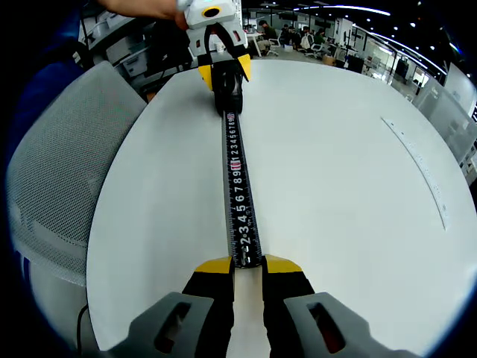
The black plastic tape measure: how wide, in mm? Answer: 23 mm
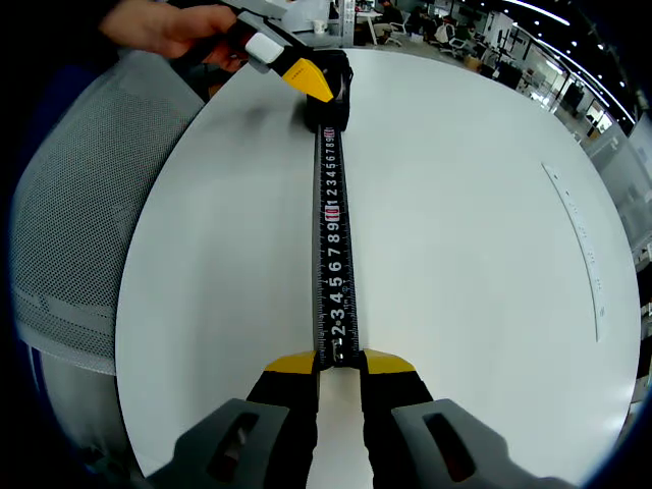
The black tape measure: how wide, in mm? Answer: 22 mm
